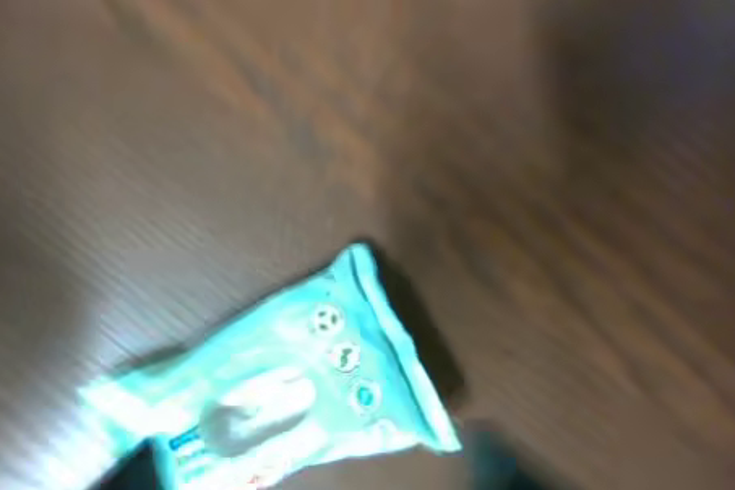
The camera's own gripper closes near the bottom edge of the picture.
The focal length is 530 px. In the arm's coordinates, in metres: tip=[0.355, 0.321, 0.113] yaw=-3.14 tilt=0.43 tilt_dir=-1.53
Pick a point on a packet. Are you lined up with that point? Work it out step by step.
Packet: pixel (299, 393)
Going straight down, the gripper lands at: (308, 368)
Gap right in the picture ≈ -0.004 m
Gap up in the picture ≈ -0.010 m
Picture right, in the arm's axes = (cos(yaw), sin(yaw)) = (cos(-3.14), sin(-3.14)) = (-1.000, -0.002)
Picture up, in the arm's axes = (-sin(yaw), cos(yaw)) = (0.002, -1.000)
Move = gap right × picture right + gap up × picture up = -0.004 × (-1.000, -0.002) + (-0.010) × (0.002, -1.000) = (0.004, 0.010) m
New position = tip + move = (0.355, 0.321) + (0.004, 0.010) = (0.359, 0.331) m
Distance to move = √(0.004² + 0.010²) = 0.011 m
Lined up (within 0.02 m)? 0.011 < 0.02, so yes
